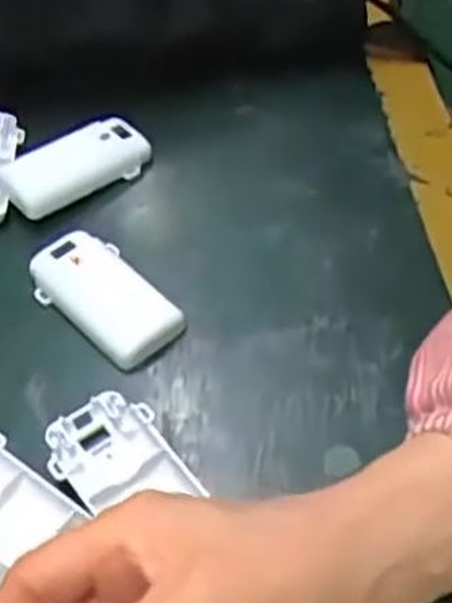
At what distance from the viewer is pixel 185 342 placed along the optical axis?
1.490 feet

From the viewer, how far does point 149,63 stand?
591 mm

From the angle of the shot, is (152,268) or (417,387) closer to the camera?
(417,387)

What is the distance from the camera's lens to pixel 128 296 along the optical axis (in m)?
0.471

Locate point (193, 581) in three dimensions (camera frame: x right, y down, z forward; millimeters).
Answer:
(-9, 76, 237)

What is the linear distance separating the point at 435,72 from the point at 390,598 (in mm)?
432

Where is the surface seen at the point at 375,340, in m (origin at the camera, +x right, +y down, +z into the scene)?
(0.077, 0.020, 0.448)

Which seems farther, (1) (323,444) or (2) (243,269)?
(2) (243,269)

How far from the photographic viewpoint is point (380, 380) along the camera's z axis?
0.432 meters

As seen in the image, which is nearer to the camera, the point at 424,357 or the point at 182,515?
the point at 182,515

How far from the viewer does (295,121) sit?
56.2 cm

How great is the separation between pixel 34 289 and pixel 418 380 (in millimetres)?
244

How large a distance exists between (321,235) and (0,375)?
0.194 meters

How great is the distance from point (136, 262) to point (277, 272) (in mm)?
79

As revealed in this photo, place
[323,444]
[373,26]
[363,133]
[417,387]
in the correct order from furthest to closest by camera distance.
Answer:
1. [373,26]
2. [363,133]
3. [323,444]
4. [417,387]

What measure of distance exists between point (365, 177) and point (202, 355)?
0.161 metres

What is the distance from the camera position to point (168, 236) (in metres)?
0.500

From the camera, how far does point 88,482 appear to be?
15.90 inches

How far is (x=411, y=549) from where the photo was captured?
26.9 centimetres

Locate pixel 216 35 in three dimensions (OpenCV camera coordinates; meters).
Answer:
(-0.006, -0.174, 0.574)

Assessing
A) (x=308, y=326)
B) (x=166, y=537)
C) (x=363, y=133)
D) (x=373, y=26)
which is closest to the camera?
(x=166, y=537)

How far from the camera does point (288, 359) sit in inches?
17.49

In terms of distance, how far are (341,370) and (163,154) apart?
0.657 ft
